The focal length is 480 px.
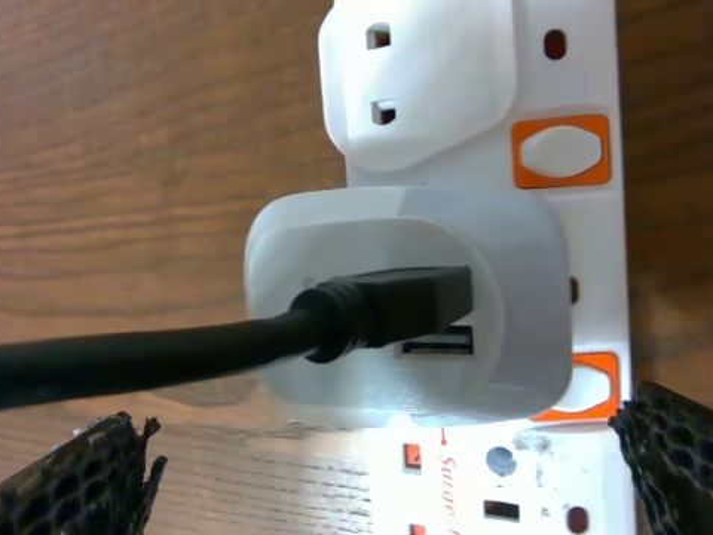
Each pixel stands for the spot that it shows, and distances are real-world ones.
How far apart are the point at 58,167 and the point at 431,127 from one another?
0.173 m

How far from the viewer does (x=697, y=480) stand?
0.219 ft

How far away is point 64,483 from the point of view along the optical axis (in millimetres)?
75

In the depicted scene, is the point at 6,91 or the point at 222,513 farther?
the point at 6,91

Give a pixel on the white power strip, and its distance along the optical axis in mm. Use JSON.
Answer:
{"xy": [571, 60], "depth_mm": 104}

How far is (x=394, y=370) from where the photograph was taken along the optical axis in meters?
0.090

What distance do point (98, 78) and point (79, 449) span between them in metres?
0.164

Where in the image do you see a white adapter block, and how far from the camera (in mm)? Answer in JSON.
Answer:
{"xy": [525, 297], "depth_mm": 80}

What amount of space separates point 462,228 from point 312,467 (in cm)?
11.9

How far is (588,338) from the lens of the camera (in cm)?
11.0

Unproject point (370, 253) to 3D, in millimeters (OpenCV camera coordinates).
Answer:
(3, -3, 89)

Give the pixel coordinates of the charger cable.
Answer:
(118, 364)

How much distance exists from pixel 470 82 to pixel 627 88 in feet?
0.151

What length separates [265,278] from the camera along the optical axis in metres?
0.100

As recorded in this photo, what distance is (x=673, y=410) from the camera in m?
0.078

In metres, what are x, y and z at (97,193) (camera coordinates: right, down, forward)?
(-0.106, -0.030, 0.198)

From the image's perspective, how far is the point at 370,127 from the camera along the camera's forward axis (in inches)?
4.62

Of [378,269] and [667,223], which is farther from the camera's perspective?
[667,223]

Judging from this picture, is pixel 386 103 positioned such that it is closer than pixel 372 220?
No

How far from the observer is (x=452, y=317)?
7.1 centimetres
